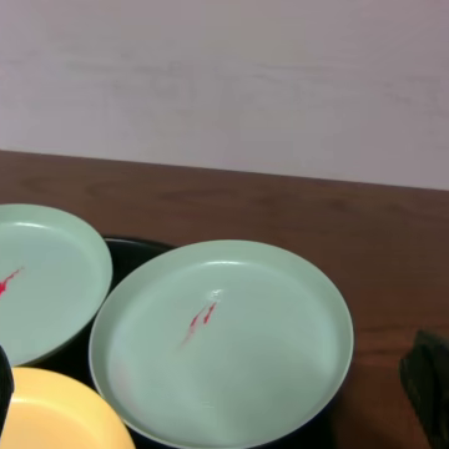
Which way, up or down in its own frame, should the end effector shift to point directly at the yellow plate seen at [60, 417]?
down
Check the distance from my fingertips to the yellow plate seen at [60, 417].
approx 198 mm
